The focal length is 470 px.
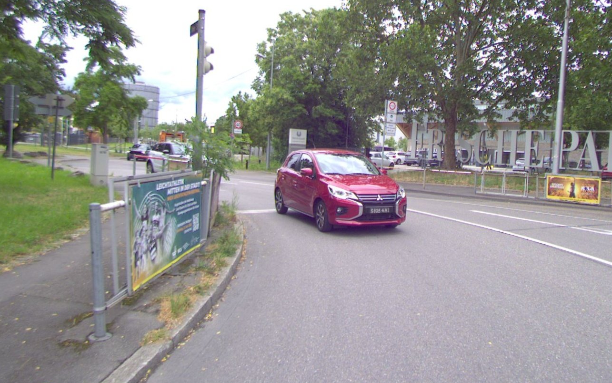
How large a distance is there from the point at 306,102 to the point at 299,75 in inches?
144

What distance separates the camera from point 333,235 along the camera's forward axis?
26.9 feet

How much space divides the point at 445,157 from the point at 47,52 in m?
33.5

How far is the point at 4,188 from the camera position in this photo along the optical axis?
10720mm

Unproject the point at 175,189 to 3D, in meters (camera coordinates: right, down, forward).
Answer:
(-1.35, -0.02, 5.01)

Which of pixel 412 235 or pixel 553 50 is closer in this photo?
pixel 412 235

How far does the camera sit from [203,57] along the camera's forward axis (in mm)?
8008

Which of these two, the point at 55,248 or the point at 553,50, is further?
the point at 553,50

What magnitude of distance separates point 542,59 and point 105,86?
48233mm

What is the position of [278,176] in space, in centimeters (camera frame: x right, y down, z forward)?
(-61, -34, 1101)

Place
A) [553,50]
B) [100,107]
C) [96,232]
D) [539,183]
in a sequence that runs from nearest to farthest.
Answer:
1. [96,232]
2. [539,183]
3. [553,50]
4. [100,107]

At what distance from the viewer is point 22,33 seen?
1079 centimetres

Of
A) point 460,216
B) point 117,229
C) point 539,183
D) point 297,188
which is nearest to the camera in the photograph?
point 117,229

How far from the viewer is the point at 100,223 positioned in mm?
3623

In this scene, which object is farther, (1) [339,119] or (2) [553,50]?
(1) [339,119]

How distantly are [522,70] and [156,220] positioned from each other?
2761 centimetres

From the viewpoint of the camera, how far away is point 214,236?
7.25m

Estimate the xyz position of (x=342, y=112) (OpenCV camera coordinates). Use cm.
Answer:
(357, -724, 4472)

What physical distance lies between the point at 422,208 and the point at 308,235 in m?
4.73

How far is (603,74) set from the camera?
17244mm

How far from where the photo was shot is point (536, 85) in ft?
87.2

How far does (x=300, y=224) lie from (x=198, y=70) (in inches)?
131

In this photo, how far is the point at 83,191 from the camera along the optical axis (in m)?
10.9
